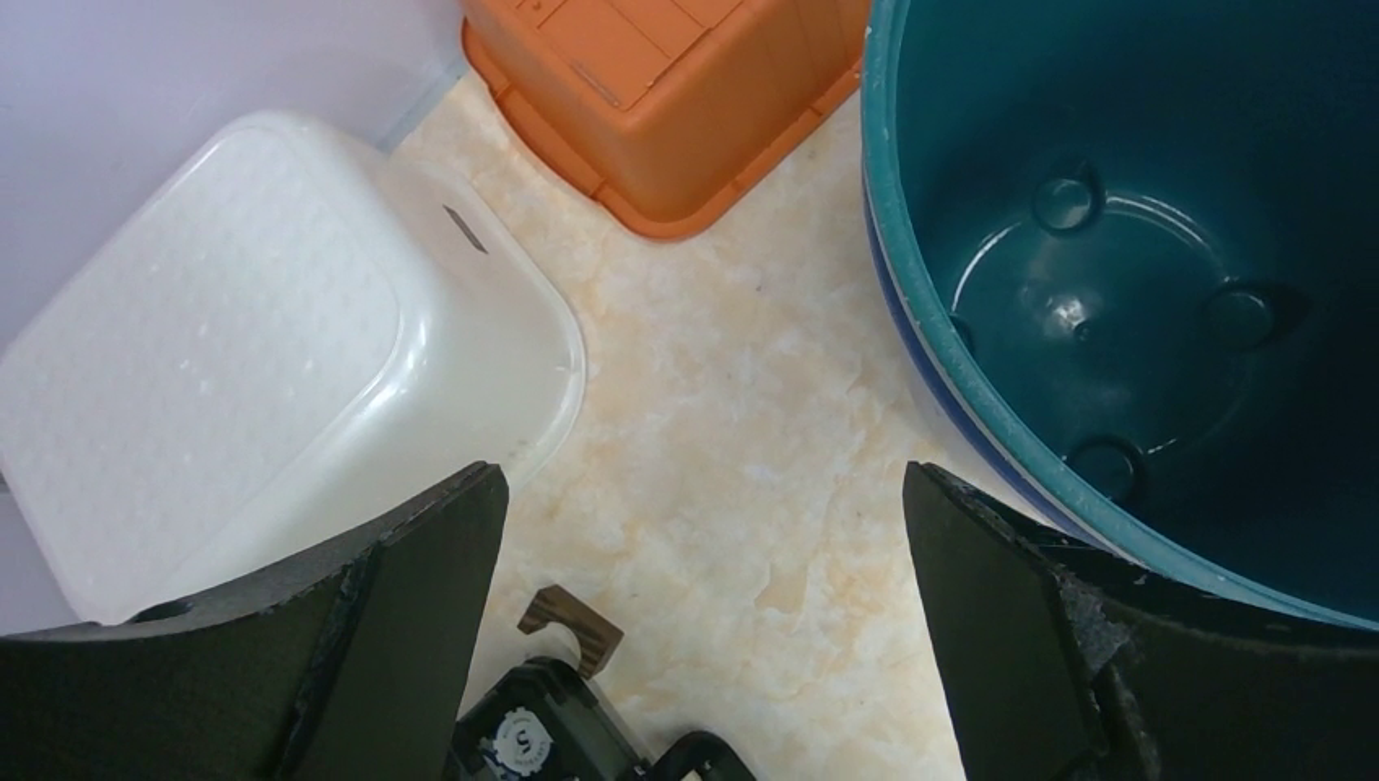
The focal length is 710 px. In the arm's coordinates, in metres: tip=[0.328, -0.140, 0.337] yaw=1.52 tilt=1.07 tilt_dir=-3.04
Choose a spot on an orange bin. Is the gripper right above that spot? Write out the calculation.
Orange bin: at (662, 93)
Where the gripper would land: (827, 507)
Offset right in the image ~ -0.078 m
Offset up in the image ~ 0.235 m
Image right, in the arm's axes = (cos(yaw), sin(yaw)) = (cos(1.52), sin(1.52)) = (0.051, 0.999)
Image up, in the arm's axes = (-sin(yaw), cos(yaw)) = (-0.999, 0.051)
Move = offset right * image right + offset up * image up = -0.078 * (0.051, 0.999) + 0.235 * (-0.999, 0.051) = (-0.239, -0.066) m
New position = tip + move = (0.328, -0.140) + (-0.239, -0.066) = (0.089, -0.206) m
Distance to move = sqrt((-0.239)**2 + (-0.066)**2) = 0.248 m
Lined up (within 0.02 m)? 0.248 >= 0.02, so no
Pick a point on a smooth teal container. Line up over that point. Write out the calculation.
Smooth teal container: at (1122, 147)
Where the gripper would land: (827, 507)
Offset right in the image ~ 0.168 m
Offset up in the image ~ 0.188 m
Image right, in the arm's axes = (cos(yaw), sin(yaw)) = (cos(1.52), sin(1.52)) = (0.051, 0.999)
Image up, in the arm's axes = (-sin(yaw), cos(yaw)) = (-0.999, 0.051)
Move = offset right * image right + offset up * image up = 0.168 * (0.051, 0.999) + 0.188 * (-0.999, 0.051) = (-0.179, 0.177) m
New position = tip + move = (0.328, -0.140) + (-0.179, 0.177) = (0.149, 0.037) m
Distance to move = sqrt((-0.179)**2 + 0.177**2) = 0.252 m
Lined up already (within 0.02 m)? 0.252 >= 0.02, so no
